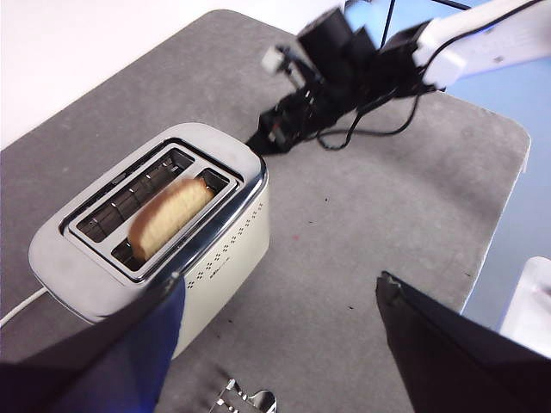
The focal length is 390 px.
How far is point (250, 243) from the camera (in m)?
0.48
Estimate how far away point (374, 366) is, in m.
0.49
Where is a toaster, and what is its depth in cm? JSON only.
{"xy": [81, 258], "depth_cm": 38.0}
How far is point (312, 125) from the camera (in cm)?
61.1
